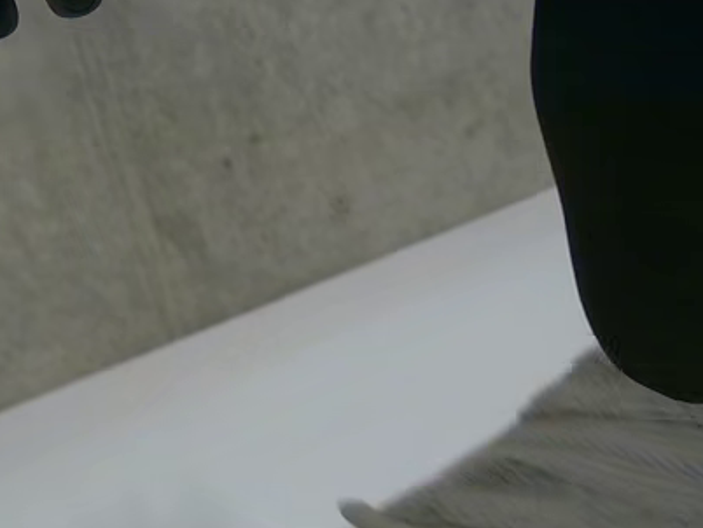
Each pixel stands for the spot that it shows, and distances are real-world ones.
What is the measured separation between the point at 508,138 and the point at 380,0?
23.7 cm

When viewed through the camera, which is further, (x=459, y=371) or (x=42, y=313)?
(x=42, y=313)

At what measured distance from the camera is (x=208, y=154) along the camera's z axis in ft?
2.191

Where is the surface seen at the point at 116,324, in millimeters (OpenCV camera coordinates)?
(-222, 57, 634)

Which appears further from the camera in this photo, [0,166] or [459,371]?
[0,166]

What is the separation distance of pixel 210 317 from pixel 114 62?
0.263 metres

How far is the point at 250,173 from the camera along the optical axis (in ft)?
2.273

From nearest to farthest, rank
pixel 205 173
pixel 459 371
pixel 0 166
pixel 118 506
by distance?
pixel 118 506 < pixel 459 371 < pixel 0 166 < pixel 205 173

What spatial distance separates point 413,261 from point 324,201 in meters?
0.114

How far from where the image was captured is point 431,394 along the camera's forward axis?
0.458 m

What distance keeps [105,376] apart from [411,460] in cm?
34.1

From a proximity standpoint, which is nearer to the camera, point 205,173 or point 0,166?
point 0,166

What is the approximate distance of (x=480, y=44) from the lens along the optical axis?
83.1cm

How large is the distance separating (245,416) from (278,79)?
37.4cm

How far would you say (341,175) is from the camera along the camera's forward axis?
74.8cm

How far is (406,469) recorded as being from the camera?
0.381 metres

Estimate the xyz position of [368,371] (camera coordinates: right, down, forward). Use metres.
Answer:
(0.011, 0.077, 0.504)

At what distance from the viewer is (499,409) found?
424mm

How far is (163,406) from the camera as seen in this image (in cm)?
52.1

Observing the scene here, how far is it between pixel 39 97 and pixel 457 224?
0.483 m

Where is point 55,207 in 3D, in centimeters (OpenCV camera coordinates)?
(-26.8, -5.1, 59.7)

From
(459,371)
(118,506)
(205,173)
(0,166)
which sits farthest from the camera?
(205,173)

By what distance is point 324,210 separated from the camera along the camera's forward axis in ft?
2.425
